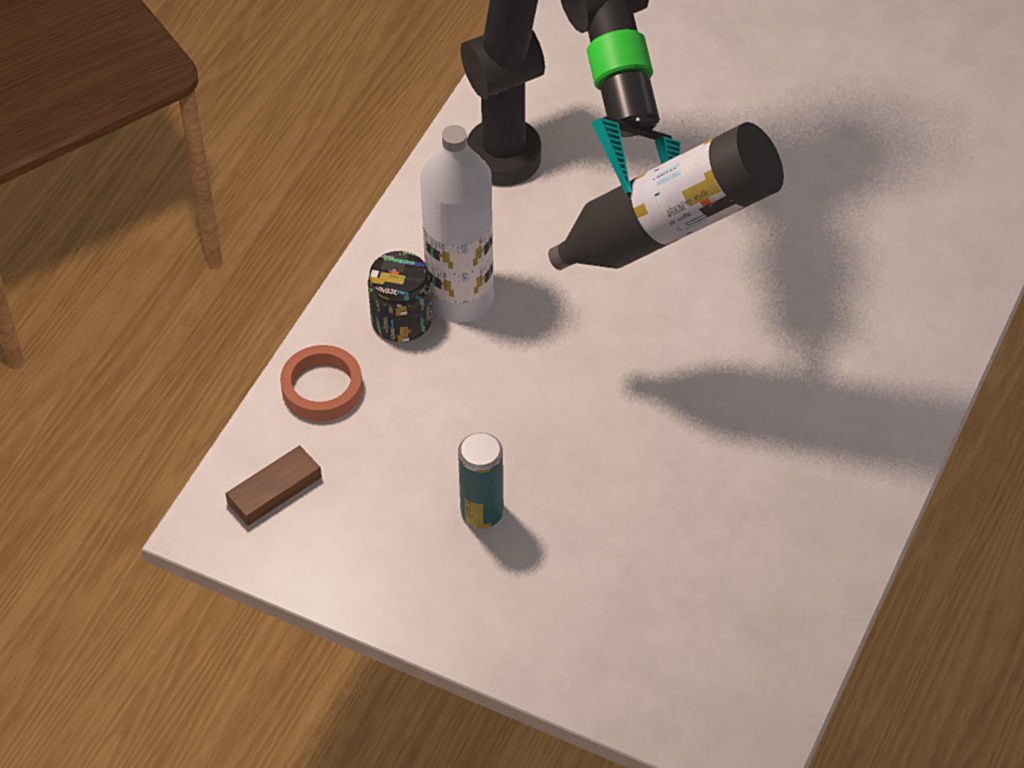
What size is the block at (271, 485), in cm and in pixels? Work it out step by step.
Actual size ≈ 11.6 cm
Edges: (234, 510), (312, 459)
Size in the image = sqrt((312 - 234)^2 + (510 - 459)^2) = 93 px
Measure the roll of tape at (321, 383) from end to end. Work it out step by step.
Actual size ≈ 10.2 cm
Edges: (280, 383), (361, 383)
Size in the image = 361 - 280 = 81 px
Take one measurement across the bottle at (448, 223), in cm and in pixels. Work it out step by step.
Actual size ≈ 8.7 cm
Edges: (422, 224), (492, 222)
Size in the image = sqrt((492 - 422)^2 + (224 - 222)^2) = 70 px
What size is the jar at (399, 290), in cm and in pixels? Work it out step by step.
Actual size ≈ 11.6 cm
Edges: (397, 251), (402, 341)
Size in the image = sqrt((402 - 397)^2 + (341 - 251)^2) = 90 px
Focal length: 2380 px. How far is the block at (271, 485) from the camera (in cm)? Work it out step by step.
Distance from the camera = focal length * actual size / size in the image = 2380 * 11.6 / 93 = 296.9 cm
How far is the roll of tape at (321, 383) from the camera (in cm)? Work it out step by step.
Distance from the camera = focal length * actual size / size in the image = 2380 * 10.2 / 81 = 299.7 cm
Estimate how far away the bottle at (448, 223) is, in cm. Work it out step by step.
Distance from the camera = focal length * actual size / size in the image = 2380 * 8.7 / 70 = 295.8 cm
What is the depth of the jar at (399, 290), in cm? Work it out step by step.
Distance from the camera = focal length * actual size / size in the image = 2380 * 11.6 / 90 = 306.8 cm
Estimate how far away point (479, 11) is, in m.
4.450
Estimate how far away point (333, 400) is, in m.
2.978
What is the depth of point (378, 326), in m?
3.048
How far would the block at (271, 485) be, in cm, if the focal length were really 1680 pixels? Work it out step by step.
Distance from the camera = focal length * actual size / size in the image = 1680 * 11.6 / 93 = 209.5 cm
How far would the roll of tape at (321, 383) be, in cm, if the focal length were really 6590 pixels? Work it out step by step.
Distance from the camera = focal length * actual size / size in the image = 6590 * 10.2 / 81 = 829.9 cm
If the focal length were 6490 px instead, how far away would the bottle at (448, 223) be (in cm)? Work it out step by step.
Distance from the camera = focal length * actual size / size in the image = 6490 * 8.7 / 70 = 806.6 cm
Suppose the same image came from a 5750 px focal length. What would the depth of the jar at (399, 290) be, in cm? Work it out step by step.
Distance from the camera = focal length * actual size / size in the image = 5750 * 11.6 / 90 = 741.1 cm
